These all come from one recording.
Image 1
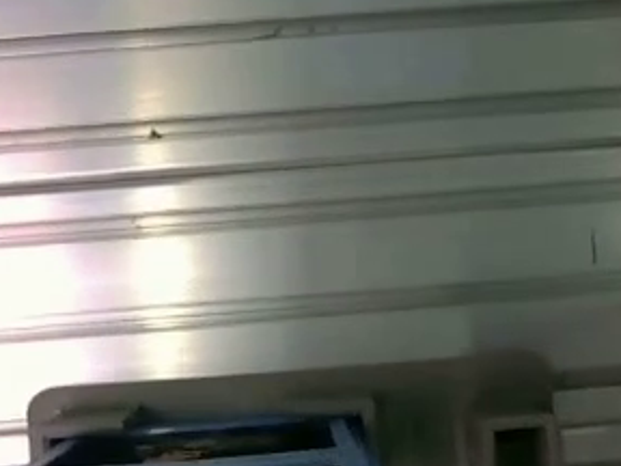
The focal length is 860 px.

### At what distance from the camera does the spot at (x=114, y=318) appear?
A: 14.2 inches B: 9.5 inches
A

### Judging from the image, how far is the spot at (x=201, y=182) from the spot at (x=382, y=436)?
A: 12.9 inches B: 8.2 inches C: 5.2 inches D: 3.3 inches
C

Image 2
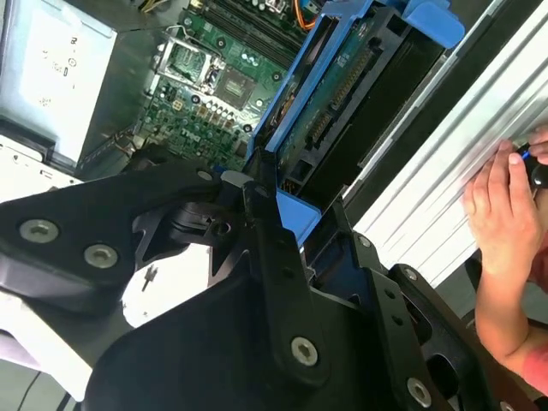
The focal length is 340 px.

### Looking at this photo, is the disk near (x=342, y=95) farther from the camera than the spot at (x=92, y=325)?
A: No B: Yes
B

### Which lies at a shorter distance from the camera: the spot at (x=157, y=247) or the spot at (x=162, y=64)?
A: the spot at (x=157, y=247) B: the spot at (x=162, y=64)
A

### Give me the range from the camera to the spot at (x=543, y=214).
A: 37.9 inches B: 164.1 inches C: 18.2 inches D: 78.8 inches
C

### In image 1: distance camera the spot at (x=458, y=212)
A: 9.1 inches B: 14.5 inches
B

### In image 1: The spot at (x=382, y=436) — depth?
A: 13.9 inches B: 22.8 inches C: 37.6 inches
A

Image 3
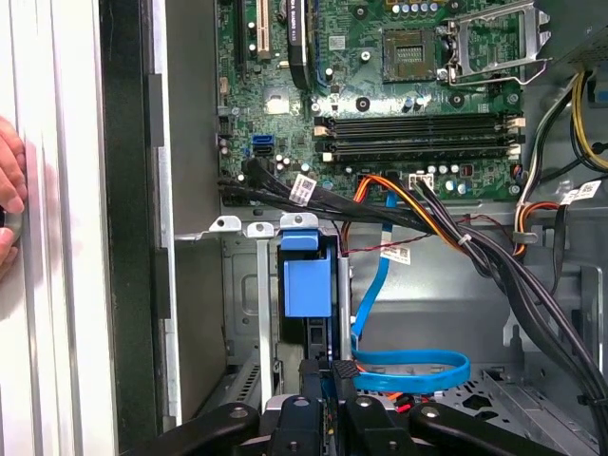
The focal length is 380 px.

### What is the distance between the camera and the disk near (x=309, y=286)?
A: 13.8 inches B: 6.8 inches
B

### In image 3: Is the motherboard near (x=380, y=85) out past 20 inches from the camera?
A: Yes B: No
B

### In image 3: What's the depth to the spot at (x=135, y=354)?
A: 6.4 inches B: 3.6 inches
A

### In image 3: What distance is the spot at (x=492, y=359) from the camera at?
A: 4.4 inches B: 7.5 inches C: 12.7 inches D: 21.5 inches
C

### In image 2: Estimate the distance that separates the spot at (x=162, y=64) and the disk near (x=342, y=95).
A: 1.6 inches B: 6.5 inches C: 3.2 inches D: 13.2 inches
D

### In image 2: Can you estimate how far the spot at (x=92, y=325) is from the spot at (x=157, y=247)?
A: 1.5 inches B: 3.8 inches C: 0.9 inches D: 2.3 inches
A

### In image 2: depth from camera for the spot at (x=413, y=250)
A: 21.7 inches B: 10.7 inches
A

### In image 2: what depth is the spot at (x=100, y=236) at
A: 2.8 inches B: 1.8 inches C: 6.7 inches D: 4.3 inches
A

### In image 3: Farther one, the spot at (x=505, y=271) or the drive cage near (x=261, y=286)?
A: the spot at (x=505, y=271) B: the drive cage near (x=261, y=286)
A

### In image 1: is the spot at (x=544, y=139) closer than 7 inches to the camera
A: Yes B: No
B

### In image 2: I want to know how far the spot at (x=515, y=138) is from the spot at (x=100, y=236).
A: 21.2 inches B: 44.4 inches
A

